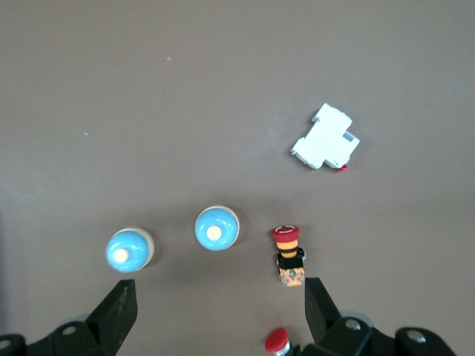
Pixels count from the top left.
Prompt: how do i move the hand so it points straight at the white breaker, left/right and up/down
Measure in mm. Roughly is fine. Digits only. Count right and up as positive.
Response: 126, 90

